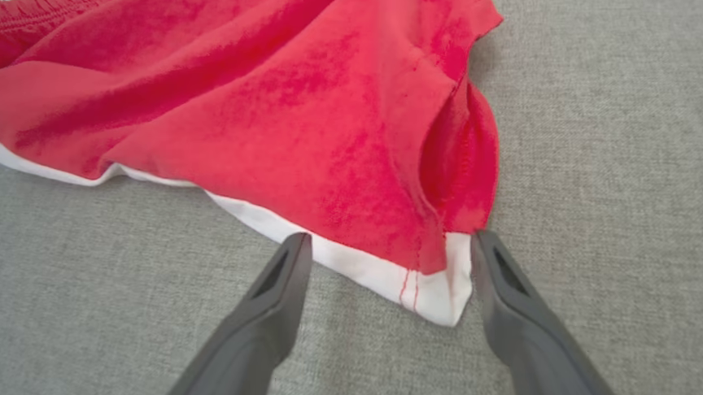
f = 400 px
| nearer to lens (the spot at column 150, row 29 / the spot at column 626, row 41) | spot at column 626, row 41 |
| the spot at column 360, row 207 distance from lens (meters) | 0.136 |
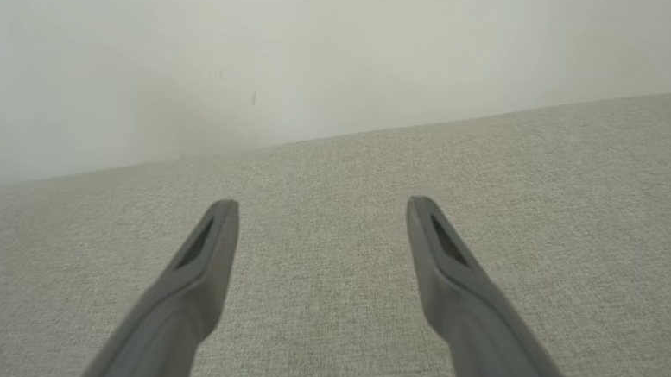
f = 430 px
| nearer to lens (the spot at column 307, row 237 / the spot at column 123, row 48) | spot at column 307, row 237 |
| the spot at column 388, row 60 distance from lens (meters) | 0.502 |
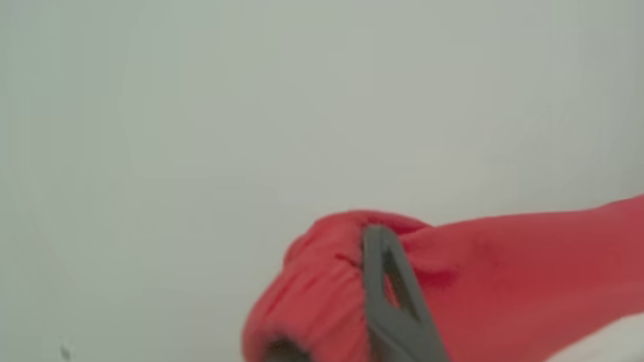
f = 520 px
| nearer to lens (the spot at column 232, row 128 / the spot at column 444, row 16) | spot at column 232, row 128 |
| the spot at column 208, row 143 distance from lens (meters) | 0.290 |
